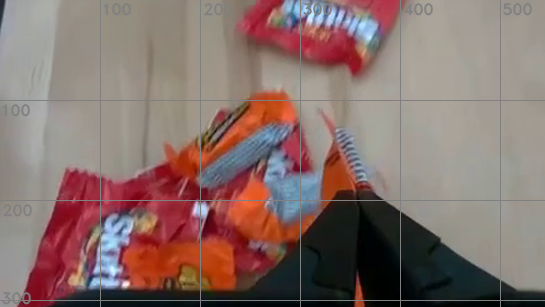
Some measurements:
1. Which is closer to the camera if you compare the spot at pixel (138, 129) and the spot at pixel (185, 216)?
spot at pixel (185, 216)
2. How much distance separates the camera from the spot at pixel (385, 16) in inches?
8.7
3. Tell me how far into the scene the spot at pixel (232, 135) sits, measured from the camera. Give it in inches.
8.3
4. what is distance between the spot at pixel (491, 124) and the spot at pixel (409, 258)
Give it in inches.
6.4
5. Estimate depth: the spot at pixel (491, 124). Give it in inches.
7.7
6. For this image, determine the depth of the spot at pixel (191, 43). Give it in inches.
10.1
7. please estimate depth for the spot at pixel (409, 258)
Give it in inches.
2.6
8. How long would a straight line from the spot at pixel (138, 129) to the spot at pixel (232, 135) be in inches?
2.8
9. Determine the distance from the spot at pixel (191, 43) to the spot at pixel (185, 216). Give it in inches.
4.4
